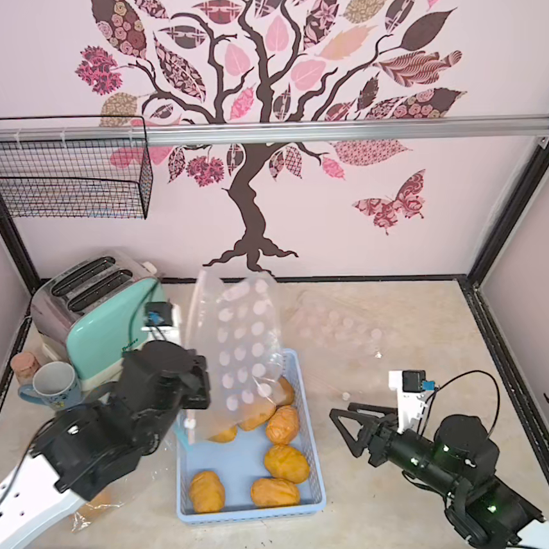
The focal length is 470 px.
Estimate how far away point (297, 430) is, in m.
0.942
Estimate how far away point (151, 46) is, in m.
0.833
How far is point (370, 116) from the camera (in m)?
0.945
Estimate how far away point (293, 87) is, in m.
0.901
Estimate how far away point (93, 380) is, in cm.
99.4
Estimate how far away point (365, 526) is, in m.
0.845
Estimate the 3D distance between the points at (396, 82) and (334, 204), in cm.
29.5
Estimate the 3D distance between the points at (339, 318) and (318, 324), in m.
0.056
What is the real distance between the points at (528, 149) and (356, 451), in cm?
80.3
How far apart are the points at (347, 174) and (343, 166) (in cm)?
2.5
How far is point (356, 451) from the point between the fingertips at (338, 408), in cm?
9.1
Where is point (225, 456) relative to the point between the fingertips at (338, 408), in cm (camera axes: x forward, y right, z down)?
15.9, -18.7, 12.3
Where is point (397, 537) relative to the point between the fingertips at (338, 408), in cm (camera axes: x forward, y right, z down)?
8.1, 12.3, 24.5
